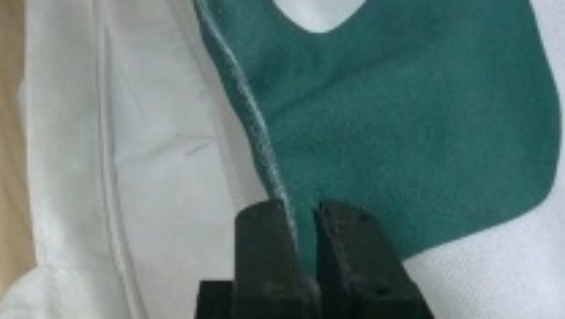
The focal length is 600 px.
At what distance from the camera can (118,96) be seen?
0.759 ft

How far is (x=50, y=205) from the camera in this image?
0.19 metres

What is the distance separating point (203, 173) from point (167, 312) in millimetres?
56

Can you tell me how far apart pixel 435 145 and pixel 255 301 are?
0.09 metres

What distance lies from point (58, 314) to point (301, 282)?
11.3 cm

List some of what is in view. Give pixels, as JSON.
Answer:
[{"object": "green-edged hem", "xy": [255, 107]}]

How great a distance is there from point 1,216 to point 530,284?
7.02 inches

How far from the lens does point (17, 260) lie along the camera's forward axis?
20.3 cm

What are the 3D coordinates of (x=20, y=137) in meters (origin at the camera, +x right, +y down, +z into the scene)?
(-0.104, -0.009, 0.232)

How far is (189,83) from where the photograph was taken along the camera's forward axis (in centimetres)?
23.5

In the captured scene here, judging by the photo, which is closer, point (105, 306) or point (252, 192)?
point (105, 306)

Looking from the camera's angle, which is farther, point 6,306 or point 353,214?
point 6,306

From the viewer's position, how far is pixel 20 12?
27.0cm

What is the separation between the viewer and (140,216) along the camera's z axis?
0.670ft

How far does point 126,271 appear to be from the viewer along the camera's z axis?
0.615ft

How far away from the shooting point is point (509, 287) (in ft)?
0.40

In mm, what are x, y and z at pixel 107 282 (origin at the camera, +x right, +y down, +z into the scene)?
(-55, 39, 182)

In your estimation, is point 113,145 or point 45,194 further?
point 113,145
